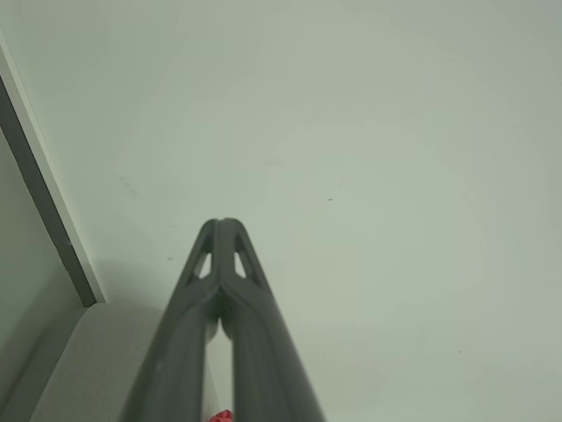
Prompt: Give the depth of pixel x=330, y=363 relative to the camera. Measure in inches.
Response: 38.4 inches

Prompt: i need the depth for pixel x=552, y=322
Measure in inches.
Response: 34.6 inches

Prompt: I'd like to know the distance between pixel x=331, y=215 and pixel x=331, y=149. Measure in inches.
Response: 5.4 inches

Prompt: please estimate depth for pixel x=331, y=215
Measure in inches.
Response: 29.1 inches

Prompt: Please determine whether pixel x=384, y=92 is closer to the camera than pixel x=133, y=222. (yes/no)
Response: yes

Prompt: Can you tell how far pixel x=331, y=149 is from the camera, in inches?
Response: 26.2 inches

Prompt: How far away from the viewer does pixel x=416, y=172 sit, in inches?
Response: 27.4 inches

Prompt: How distant is pixel x=384, y=92 from pixel x=416, y=172, in inches?
Response: 6.4 inches

